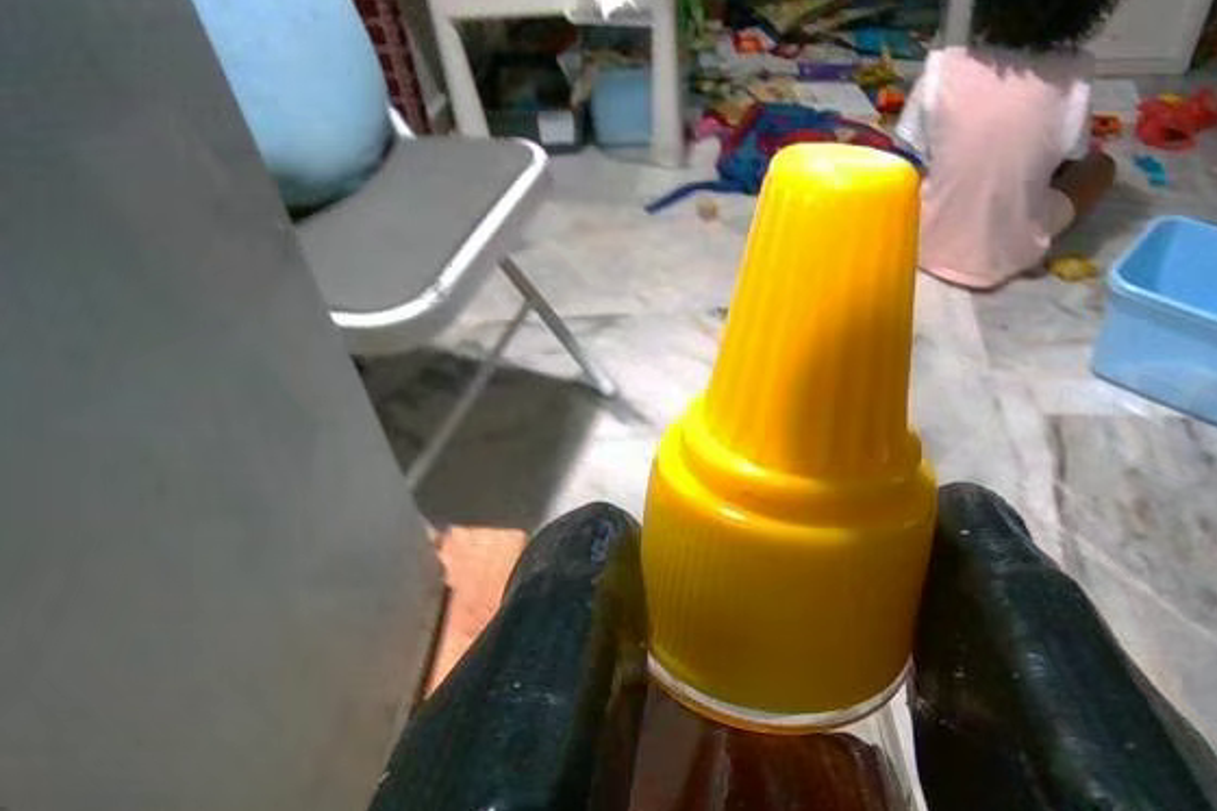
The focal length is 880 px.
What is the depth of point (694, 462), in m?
0.076
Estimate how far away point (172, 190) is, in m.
0.455
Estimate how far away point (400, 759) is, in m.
0.062
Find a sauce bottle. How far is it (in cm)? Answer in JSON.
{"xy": [789, 492], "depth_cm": 7.2}
